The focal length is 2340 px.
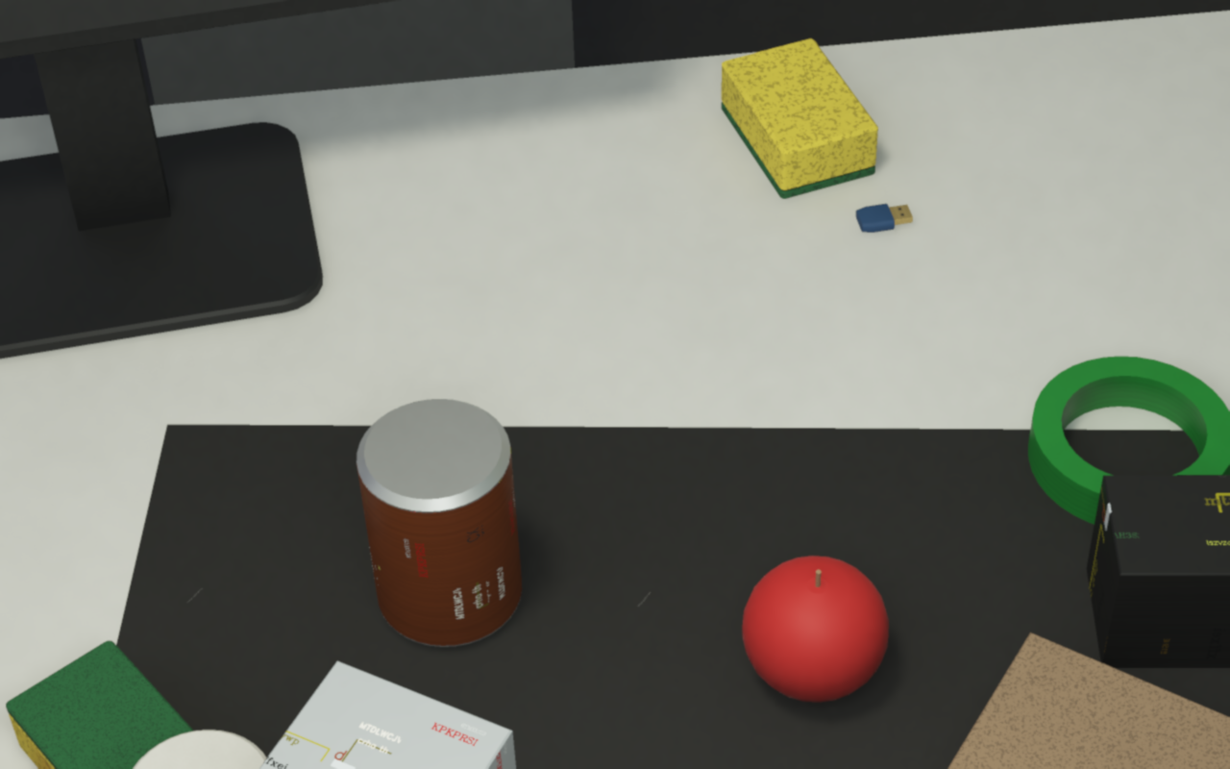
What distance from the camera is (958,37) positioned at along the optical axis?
59.84 inches

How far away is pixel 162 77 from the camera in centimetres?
239.6

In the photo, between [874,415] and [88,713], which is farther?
[874,415]

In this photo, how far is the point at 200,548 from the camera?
1.228 metres

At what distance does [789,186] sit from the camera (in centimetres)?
140.5

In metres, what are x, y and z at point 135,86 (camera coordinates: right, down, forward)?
(-0.272, -0.169, 1.330)

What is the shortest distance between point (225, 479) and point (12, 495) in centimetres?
11.4

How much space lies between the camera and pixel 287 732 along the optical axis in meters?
0.914

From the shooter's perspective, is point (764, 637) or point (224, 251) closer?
point (764, 637)

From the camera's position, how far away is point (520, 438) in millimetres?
1278

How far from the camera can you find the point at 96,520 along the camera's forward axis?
1.245 m

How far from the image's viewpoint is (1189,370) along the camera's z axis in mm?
1302

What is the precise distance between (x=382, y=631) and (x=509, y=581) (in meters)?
0.073

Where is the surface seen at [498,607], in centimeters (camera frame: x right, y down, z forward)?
(-5.8, 11.1, 116.9)

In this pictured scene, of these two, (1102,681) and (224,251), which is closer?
(1102,681)

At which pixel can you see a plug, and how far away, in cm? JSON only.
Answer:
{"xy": [882, 217], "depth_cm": 138.7}

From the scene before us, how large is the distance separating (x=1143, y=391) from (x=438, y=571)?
1.333 feet
